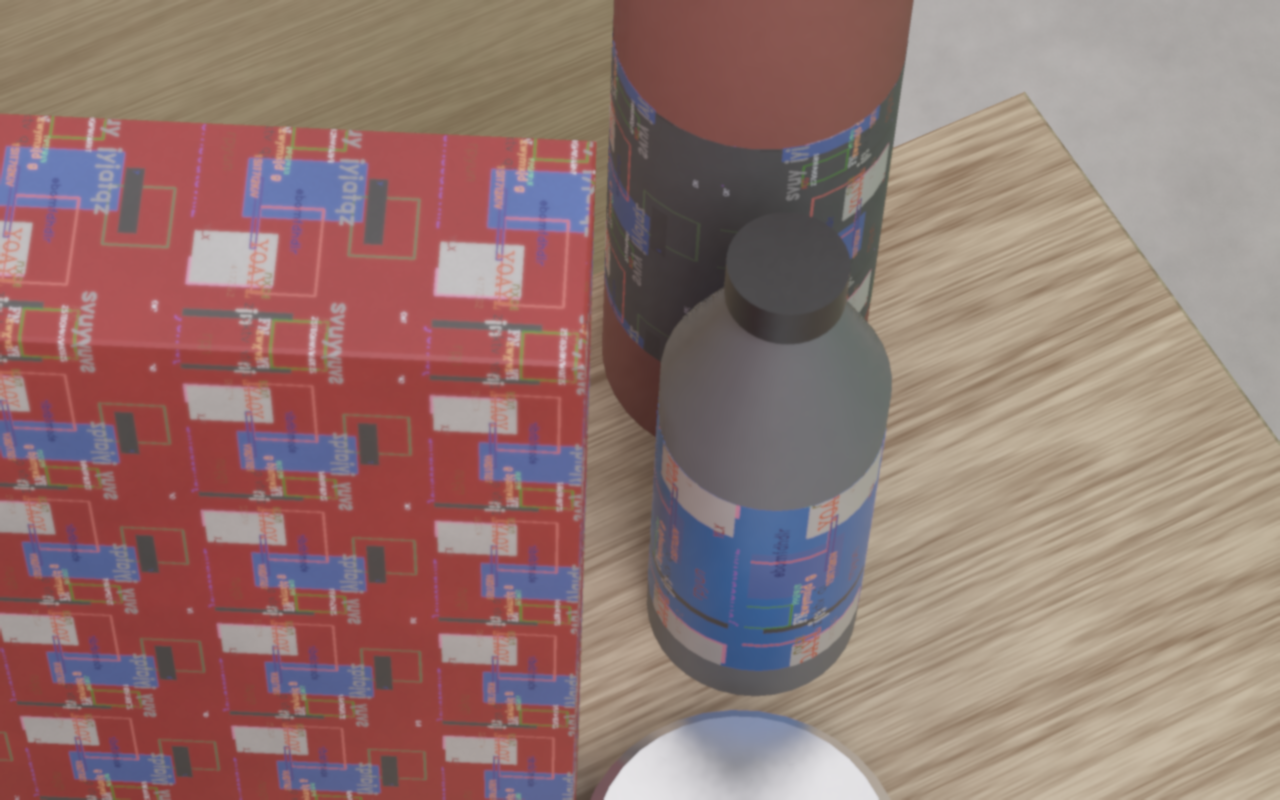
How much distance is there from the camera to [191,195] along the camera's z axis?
765 millimetres

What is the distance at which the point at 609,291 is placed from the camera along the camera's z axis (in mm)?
1037

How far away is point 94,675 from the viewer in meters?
0.86

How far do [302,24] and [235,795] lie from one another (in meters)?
0.51

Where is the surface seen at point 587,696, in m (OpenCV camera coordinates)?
(-0.014, 0.081, 1.019)

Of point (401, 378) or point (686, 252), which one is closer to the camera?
point (401, 378)

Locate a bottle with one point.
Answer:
(766, 465)

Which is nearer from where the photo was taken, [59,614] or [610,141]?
[59,614]

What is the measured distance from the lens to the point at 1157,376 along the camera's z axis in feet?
3.54

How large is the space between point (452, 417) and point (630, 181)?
0.23 m

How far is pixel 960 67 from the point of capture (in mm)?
2276

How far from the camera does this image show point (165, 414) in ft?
2.52

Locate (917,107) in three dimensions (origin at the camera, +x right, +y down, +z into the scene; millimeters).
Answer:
(169, -178, 2259)

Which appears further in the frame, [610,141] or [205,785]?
[610,141]

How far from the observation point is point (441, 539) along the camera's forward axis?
80.6 cm

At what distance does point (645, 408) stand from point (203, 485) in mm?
283

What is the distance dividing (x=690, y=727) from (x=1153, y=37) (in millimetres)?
1387

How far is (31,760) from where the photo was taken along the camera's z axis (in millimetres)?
904
